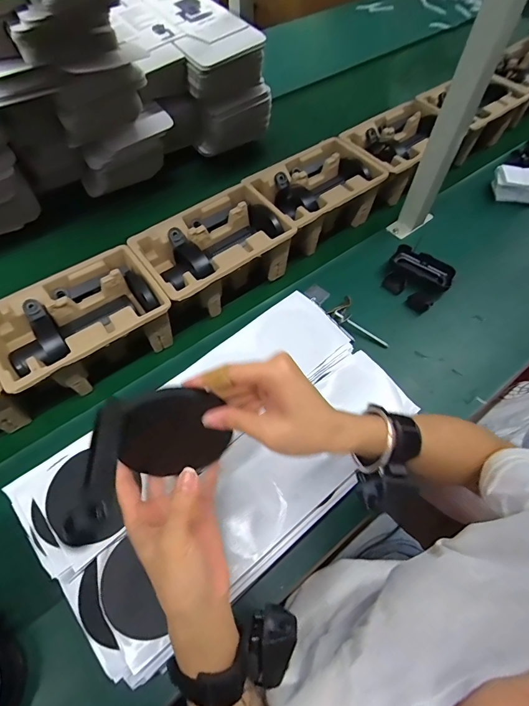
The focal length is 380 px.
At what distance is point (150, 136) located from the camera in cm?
72.4

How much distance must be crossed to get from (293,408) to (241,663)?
21.1 centimetres

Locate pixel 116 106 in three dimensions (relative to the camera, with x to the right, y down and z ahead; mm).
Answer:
(-260, -432, 670)

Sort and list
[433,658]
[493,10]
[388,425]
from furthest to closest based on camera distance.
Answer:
[493,10]
[388,425]
[433,658]

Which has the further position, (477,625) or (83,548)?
(83,548)

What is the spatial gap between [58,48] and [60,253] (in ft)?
1.478

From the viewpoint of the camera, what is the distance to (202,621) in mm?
289

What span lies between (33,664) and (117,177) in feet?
2.488

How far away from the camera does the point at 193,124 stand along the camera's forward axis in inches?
31.95

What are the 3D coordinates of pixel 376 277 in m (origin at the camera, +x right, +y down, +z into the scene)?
(0.202, -0.135, 0.685)

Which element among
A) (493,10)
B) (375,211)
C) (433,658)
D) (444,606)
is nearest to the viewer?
(433,658)

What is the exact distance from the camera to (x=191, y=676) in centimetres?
29.1

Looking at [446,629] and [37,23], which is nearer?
[446,629]

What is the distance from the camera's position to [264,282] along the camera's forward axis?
2.206ft

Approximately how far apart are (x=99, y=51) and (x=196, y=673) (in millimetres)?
807

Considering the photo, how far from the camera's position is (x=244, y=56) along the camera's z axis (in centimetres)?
72.0

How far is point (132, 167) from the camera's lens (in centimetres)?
74.6

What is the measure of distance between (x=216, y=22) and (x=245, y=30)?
0.081 m

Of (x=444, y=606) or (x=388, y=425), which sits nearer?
(x=444, y=606)

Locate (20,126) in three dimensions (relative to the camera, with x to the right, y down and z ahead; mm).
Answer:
(-427, -396, 666)

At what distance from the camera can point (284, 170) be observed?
664 millimetres

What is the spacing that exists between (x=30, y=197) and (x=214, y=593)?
0.738 metres

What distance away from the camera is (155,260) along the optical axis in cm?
61.1
